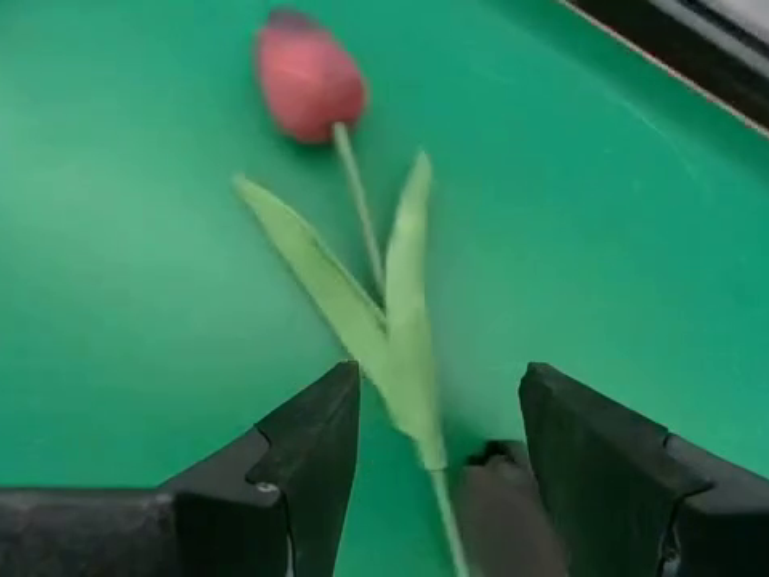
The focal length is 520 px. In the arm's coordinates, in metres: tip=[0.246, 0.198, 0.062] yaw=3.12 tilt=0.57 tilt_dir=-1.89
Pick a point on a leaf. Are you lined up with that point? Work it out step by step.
Leaf: at (410, 390)
Going straight down, the gripper lands at: (377, 388)
Error right in the image ≈ 0.010 m
Error up in the image ≈ -0.001 m
Image right, in the arm's axes = (cos(yaw), sin(yaw)) = (cos(3.12), sin(3.12)) = (-1.000, 0.022)
Image up, in the arm's axes = (-sin(yaw), cos(yaw)) = (-0.022, -1.000)
Move = error right × image right + error up × image up = 0.010 × (-1.000, 0.022) + (-0.001) × (-0.022, -1.000) = (-0.010, 0.001) m
Goal = tip + move = (0.246, 0.198) + (-0.010, 0.001) = (0.236, 0.199) m
Length of the move = √((-0.010)² + 0.001²) = 0.010 m
Lined up (within 0.02 m)? 0.010 < 0.02, so yes
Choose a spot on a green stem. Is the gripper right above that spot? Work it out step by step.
Green stem: at (439, 480)
Going straight down, the gripper lands at: (377, 388)
Error right in the image ≈ 0.022 m
Error up in the image ≈ -0.030 m
Image right, in the arm's axes = (cos(yaw), sin(yaw)) = (cos(3.12), sin(3.12)) = (-1.000, 0.022)
Image up, in the arm's axes = (-sin(yaw), cos(yaw)) = (-0.022, -1.000)
Move = error right × image right + error up × image up = 0.022 × (-1.000, 0.022) + (-0.030) × (-0.022, -1.000) = (-0.021, 0.030) m
Goal = tip + move = (0.246, 0.198) + (-0.021, 0.030) = (0.225, 0.228) m
Length of the move = √((-0.021)² + 0.030²) = 0.037 m
Lined up (within 0.02 m)? 0.037 ≥ 0.02, so no
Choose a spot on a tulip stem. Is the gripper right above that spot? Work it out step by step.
Tulip stem: at (343, 143)
Going straight down, the gripper lands at: (377, 388)
Error right in the image ≈ -0.013 m
Error up in the image ≈ 0.082 m
Image right, in the arm's axes = (cos(yaw), sin(yaw)) = (cos(3.12), sin(3.12)) = (-1.000, 0.022)
Image up, in the arm's axes = (-sin(yaw), cos(yaw)) = (-0.022, -1.000)
Move = error right × image right + error up × image up = -0.013 × (-1.000, 0.022) + 0.082 × (-0.022, -1.000) = (0.011, -0.082) m
Goal = tip + move = (0.246, 0.198) + (0.011, -0.082) = (0.257, 0.116) m
Length of the move = √(0.011² + (-0.082)²) = 0.083 m
Lined up (within 0.02 m)? 0.083 ≥ 0.02, so no
